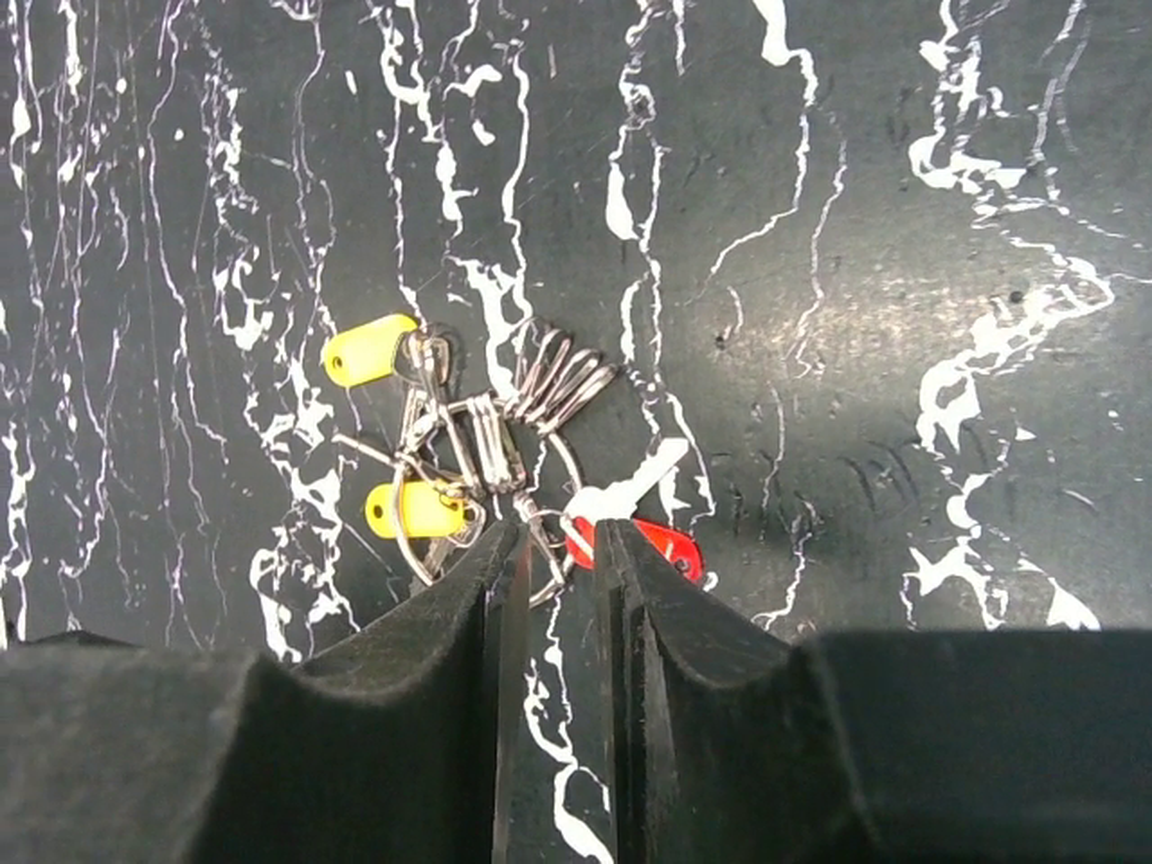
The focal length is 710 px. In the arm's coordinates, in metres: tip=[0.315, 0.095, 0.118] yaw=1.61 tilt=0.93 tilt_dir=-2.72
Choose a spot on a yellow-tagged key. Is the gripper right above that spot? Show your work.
Yellow-tagged key: at (362, 351)
Where the gripper would land: (680, 475)
Offset right in the image ≈ -0.133 m
Offset up in the image ≈ 0.045 m
Image right, in the arm's axes = (cos(yaw), sin(yaw)) = (cos(1.61), sin(1.61)) = (-0.039, 0.999)
Image up, in the arm's axes = (-sin(yaw), cos(yaw)) = (-0.999, -0.039)
Move = offset right × image right + offset up × image up = -0.133 × (-0.039, 0.999) + 0.045 × (-0.999, -0.039) = (-0.040, -0.135) m
Goal = tip + move = (0.315, 0.095) + (-0.040, -0.135) = (0.275, -0.040) m
Length of the move = √((-0.040)² + (-0.135)²) = 0.141 m
Lined up (within 0.02 m)? 0.141 ≥ 0.02, so no
